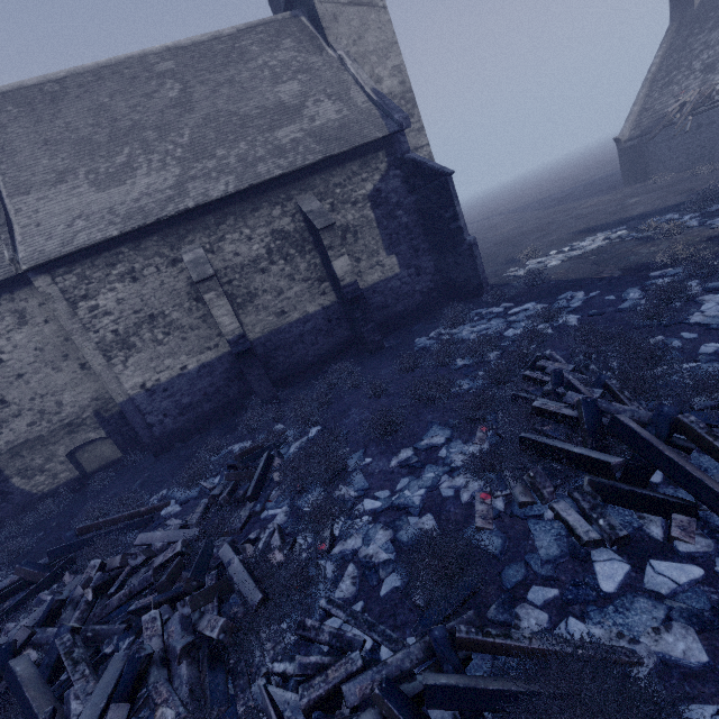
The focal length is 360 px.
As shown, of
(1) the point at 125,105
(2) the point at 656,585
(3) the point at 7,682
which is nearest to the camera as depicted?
(2) the point at 656,585

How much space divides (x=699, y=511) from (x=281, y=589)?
493 cm

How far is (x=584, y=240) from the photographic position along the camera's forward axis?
15.9 meters

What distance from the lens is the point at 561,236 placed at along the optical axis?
18797mm

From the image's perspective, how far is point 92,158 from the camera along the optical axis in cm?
1192

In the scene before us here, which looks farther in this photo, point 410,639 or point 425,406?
point 425,406

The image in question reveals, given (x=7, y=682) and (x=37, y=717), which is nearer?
(x=37, y=717)

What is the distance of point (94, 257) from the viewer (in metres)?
11.1

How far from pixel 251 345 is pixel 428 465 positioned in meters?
8.54

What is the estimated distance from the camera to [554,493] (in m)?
4.56

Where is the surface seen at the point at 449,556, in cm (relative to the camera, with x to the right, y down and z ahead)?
(105, 228, 416)

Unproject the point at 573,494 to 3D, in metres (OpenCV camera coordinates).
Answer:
(2.66, 1.68, 4.47)

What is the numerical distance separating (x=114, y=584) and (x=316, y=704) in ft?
15.4

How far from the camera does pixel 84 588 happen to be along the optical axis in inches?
240

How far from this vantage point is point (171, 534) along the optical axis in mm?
6781

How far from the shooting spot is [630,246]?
12758 millimetres

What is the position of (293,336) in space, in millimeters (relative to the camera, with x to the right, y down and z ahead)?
(-2471, -866, 13516)

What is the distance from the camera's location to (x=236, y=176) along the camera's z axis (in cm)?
1188

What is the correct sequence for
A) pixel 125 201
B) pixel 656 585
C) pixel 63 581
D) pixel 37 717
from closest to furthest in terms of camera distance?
pixel 656 585 → pixel 37 717 → pixel 63 581 → pixel 125 201

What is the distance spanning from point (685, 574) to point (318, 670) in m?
3.65

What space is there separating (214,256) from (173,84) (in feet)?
22.8

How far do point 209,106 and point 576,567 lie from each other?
54.4 ft

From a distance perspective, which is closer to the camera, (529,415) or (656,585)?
(656,585)
